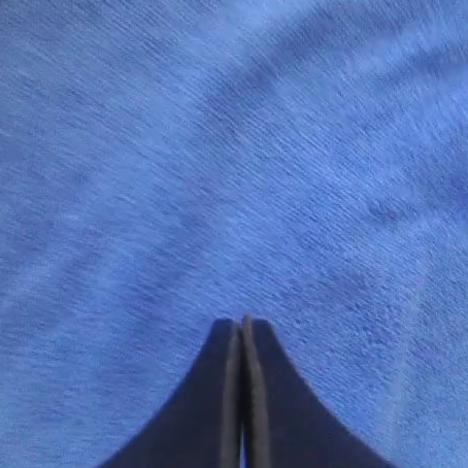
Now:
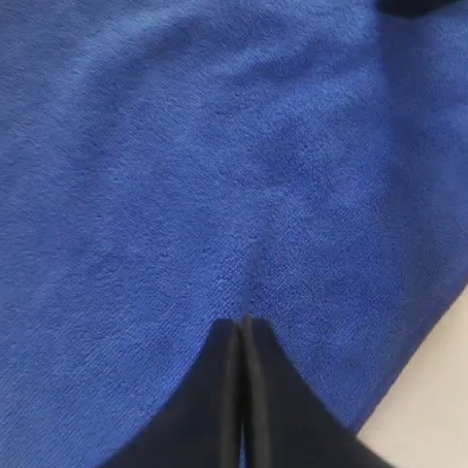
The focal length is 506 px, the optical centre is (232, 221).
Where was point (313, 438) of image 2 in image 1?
on the gripper
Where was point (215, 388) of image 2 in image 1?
on the gripper
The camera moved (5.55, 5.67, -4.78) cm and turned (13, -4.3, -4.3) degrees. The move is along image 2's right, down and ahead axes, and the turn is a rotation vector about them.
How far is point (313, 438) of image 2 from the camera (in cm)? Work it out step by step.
In image 1: it moves with the camera, so can't triangulate
Estimated depth ≈ 7.1 cm
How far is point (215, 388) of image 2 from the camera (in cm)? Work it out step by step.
In image 1: it moves with the camera, so can't triangulate
Estimated depth ≈ 8.5 cm
